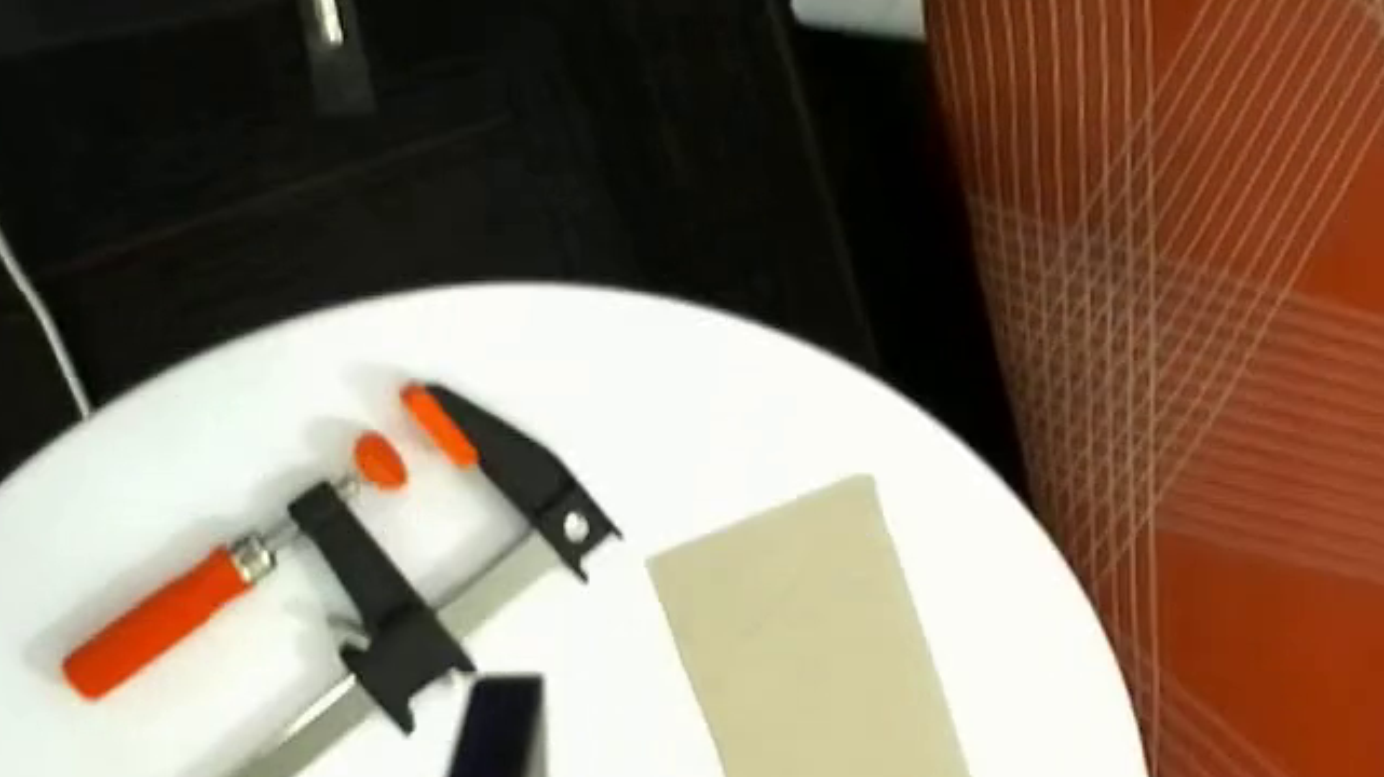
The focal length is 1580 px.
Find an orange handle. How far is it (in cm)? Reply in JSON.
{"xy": [201, 590], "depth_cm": 61.1}
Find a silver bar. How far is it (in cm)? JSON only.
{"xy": [530, 564], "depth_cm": 64.2}
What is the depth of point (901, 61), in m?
1.376
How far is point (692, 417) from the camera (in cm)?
65.7
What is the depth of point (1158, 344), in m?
1.002
